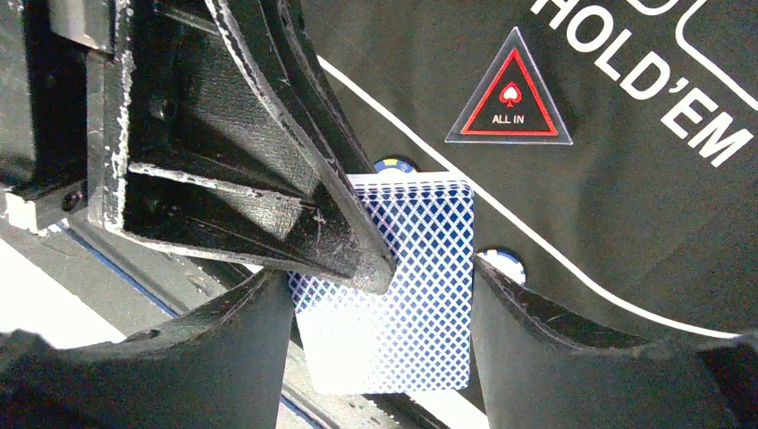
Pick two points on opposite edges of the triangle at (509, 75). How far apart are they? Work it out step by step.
Actual size ≈ 6.0 cm
Opposite edges: (509, 143), (510, 32)
Apparent size = √((510 - 509)² + (143 - 32)²) = 111 px
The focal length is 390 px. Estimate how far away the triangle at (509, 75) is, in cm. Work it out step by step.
Depth = focal length · actual size / apparent size = 390 · 6.0 / 111 = 21.1 cm
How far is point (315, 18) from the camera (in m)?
0.234
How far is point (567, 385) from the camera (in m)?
0.062
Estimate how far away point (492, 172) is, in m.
0.239
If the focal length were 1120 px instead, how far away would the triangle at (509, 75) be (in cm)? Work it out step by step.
Depth = focal length · actual size / apparent size = 1120 · 6.0 / 111 = 60.5 cm
